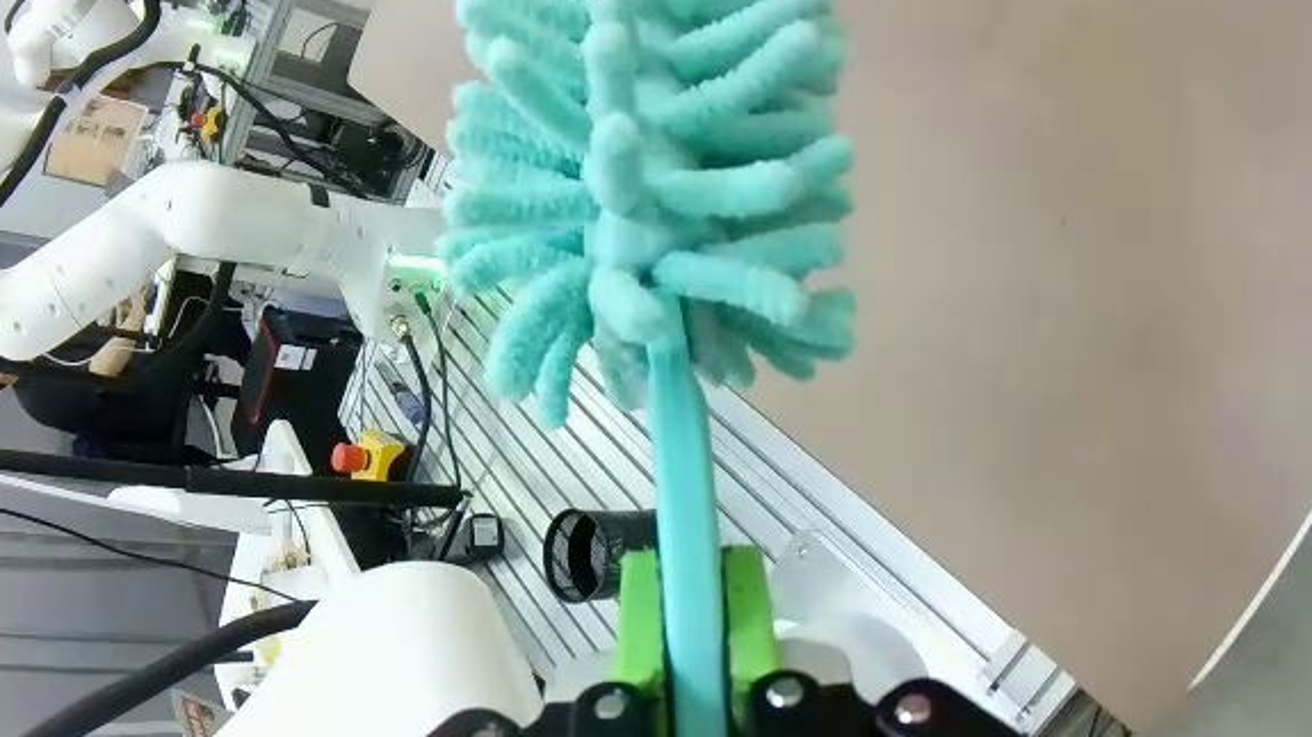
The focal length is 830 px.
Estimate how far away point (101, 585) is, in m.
3.552
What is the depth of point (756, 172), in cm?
12.2
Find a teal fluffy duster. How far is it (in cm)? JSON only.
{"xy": [656, 160], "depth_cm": 12.5}
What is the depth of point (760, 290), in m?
0.122
